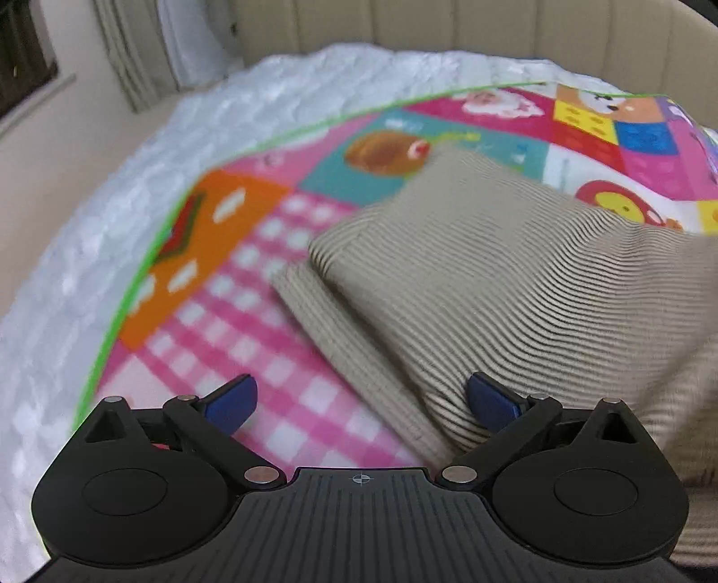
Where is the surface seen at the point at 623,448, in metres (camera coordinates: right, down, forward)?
(0.062, 0.036, 0.055)

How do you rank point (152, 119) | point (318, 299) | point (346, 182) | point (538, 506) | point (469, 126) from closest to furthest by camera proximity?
point (538, 506), point (318, 299), point (346, 182), point (469, 126), point (152, 119)

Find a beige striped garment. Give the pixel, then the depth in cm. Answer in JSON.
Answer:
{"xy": [483, 270], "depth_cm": 16.6}

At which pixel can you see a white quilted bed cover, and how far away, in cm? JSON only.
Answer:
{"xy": [90, 250], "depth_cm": 28.5}

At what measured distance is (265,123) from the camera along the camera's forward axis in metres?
0.40

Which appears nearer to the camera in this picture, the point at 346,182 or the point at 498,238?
the point at 498,238

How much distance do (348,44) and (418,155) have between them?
57.0 cm

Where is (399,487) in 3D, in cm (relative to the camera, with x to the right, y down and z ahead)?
(0.8, 3.8, 5.8)

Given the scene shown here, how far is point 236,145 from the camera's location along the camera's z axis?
36.7cm

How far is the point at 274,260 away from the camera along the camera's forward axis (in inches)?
9.09

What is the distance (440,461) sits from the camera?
132mm

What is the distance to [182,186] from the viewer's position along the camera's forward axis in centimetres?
32.8

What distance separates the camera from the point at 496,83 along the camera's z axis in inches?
17.38

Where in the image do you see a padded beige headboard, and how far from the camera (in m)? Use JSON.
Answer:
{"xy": [449, 22], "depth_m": 0.538}

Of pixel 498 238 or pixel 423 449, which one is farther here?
pixel 498 238

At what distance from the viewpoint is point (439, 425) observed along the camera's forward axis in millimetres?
138

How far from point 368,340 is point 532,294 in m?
0.09

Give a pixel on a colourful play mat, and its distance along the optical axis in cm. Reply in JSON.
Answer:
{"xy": [251, 287], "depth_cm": 21.8}

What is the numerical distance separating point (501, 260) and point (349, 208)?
0.428 ft

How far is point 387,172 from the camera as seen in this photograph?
10.92 inches

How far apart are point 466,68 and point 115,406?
68.1 centimetres
